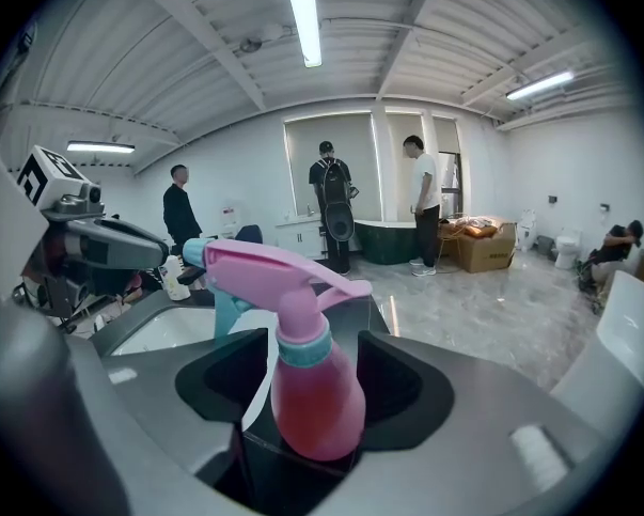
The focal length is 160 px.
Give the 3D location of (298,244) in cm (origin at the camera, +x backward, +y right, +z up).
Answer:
(-229.0, -33.8, 20.0)

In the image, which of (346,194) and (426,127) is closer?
(346,194)

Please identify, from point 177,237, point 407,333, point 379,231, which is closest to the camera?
point 407,333

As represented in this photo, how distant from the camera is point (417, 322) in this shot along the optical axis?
1.17m

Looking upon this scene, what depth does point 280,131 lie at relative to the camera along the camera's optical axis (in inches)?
87.78

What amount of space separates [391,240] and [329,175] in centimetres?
118.8

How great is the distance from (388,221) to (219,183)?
311.4 centimetres

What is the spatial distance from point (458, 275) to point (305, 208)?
246.2 centimetres

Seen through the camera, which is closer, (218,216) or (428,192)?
(428,192)

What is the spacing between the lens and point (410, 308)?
134.0cm

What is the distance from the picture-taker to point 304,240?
2.27 m

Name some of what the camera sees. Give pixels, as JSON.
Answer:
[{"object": "spray bottle", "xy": [312, 394]}]

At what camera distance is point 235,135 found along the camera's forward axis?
7.233 ft

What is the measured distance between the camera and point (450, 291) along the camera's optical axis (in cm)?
143.8

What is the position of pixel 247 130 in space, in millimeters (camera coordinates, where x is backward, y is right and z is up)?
(-2192, -1289, 2223)

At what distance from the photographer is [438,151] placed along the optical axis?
223.8cm

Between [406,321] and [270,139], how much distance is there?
3.15 meters

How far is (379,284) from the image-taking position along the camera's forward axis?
1.78 metres
